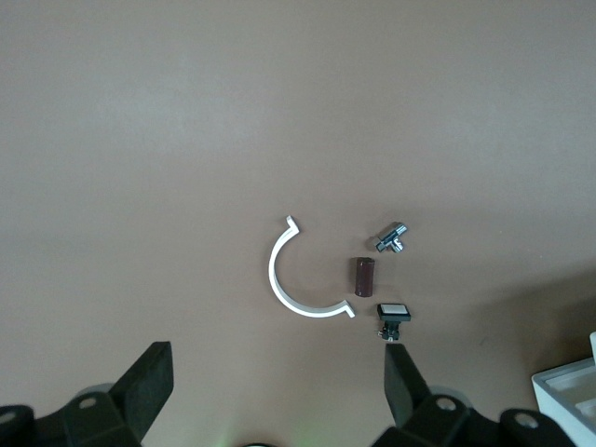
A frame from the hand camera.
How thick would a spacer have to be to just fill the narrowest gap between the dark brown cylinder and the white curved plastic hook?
1.9 centimeters.
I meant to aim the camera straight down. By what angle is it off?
11°.
